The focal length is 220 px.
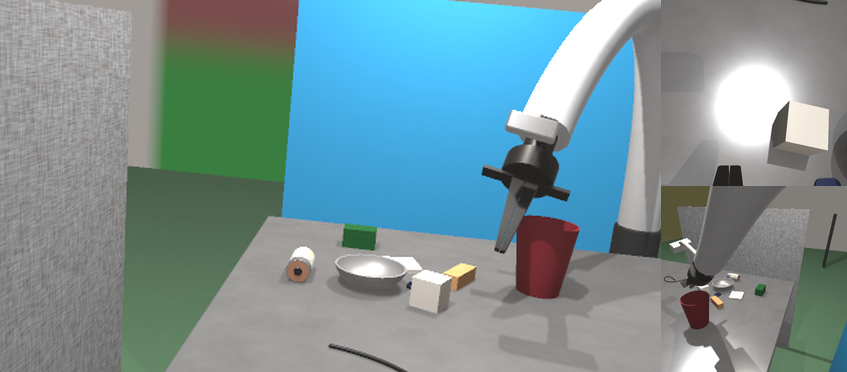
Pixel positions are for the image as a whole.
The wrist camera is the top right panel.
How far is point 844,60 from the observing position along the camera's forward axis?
29.3 centimetres

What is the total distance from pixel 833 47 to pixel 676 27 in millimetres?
200

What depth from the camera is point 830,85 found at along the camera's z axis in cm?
27.4

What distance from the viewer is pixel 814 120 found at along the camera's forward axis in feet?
0.688

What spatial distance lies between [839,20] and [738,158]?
0.233 meters

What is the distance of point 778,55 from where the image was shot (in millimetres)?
277

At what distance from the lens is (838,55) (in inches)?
11.57

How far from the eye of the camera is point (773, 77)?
264 millimetres

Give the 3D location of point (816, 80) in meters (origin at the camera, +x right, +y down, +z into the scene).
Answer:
(0.074, -0.015, 0.273)

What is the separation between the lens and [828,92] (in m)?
0.270

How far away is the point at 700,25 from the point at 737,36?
46 mm

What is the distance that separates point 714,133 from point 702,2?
17.1cm

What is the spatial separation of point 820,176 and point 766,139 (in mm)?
64

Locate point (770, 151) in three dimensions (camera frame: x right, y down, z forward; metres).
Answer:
(0.017, 0.060, 0.230)

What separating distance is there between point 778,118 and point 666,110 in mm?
116

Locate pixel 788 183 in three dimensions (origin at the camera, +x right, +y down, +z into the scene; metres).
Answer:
(0.034, 0.088, 0.222)

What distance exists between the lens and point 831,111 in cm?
26.1

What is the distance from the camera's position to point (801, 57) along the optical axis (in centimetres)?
28.2
